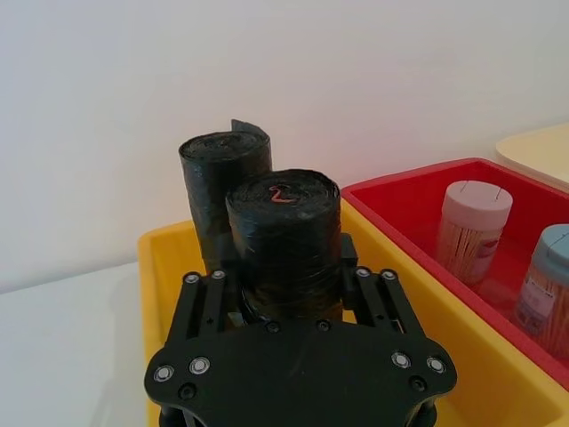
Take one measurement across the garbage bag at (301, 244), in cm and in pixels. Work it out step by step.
Actual span ≈ 4.5 cm
Edge pixels: (235, 245), (340, 244)
Span in the image = sqrt((340 - 235)^2 + (245 - 244)^2) = 105 px
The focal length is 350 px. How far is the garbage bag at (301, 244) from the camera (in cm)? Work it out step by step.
Depth = focal length * actual span / span in the image = 350 * 4.5 / 105 = 15.0 cm
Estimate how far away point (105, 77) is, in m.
0.282
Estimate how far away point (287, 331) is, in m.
0.115
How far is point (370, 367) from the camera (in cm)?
10.3
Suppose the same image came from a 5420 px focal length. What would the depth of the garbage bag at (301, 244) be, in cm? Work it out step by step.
Depth = focal length * actual span / span in the image = 5420 * 4.5 / 105 = 232.3 cm
